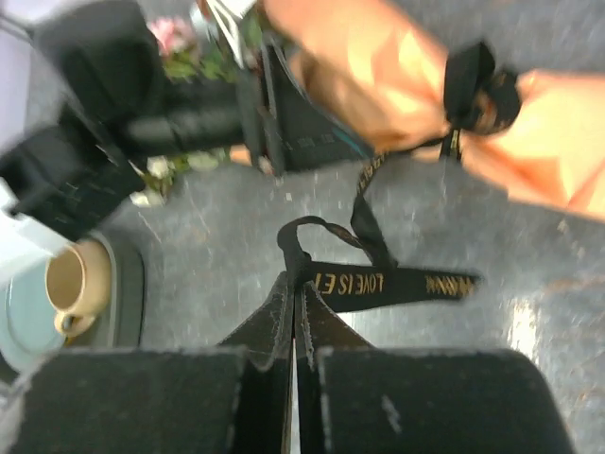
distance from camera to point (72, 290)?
49.7 cm
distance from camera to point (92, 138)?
27.6 cm
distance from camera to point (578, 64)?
31.5 cm
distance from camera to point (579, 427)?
29.4 cm
